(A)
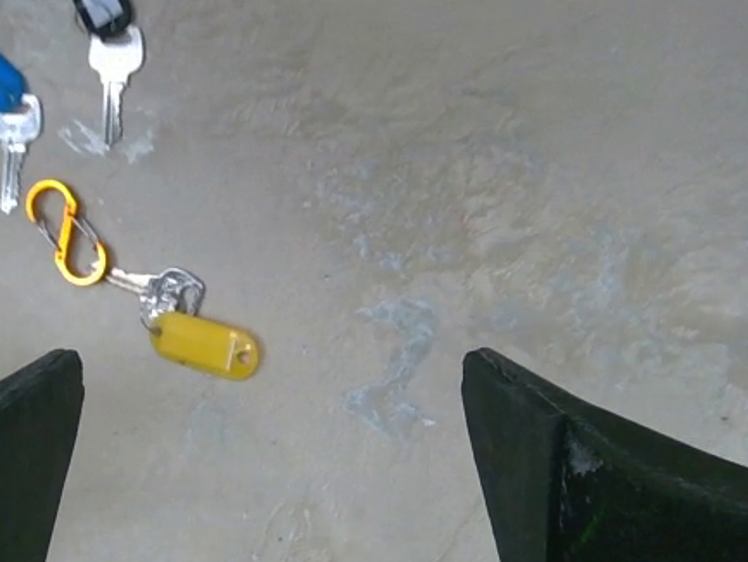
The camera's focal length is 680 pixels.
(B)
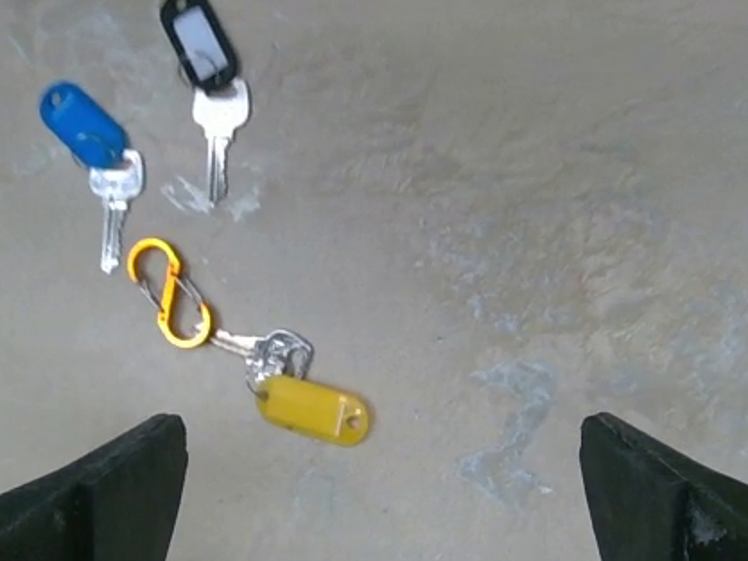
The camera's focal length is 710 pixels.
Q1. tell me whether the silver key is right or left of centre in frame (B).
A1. left

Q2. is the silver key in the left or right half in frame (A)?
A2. left

